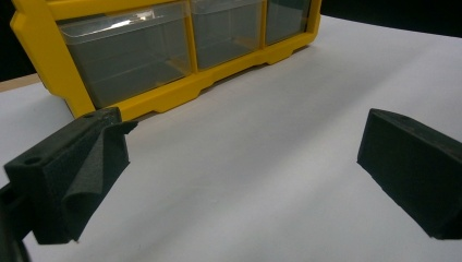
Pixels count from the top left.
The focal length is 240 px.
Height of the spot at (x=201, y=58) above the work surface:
0.041 meters
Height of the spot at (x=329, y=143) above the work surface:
0.000 meters
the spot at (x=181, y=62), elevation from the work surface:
0.045 meters
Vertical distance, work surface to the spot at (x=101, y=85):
0.048 meters
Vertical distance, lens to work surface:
0.149 meters
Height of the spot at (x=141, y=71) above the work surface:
0.049 meters
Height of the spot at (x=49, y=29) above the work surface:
0.104 meters
